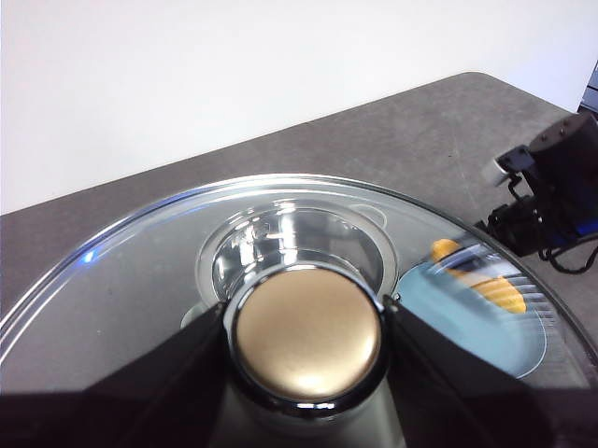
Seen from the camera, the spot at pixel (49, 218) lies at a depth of 79 cm.
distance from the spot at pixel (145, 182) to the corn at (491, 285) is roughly 80 cm
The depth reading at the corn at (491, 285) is 17 cm.
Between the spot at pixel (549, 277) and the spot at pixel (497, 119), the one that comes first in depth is the spot at pixel (549, 277).
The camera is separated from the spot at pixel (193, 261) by 18 cm.
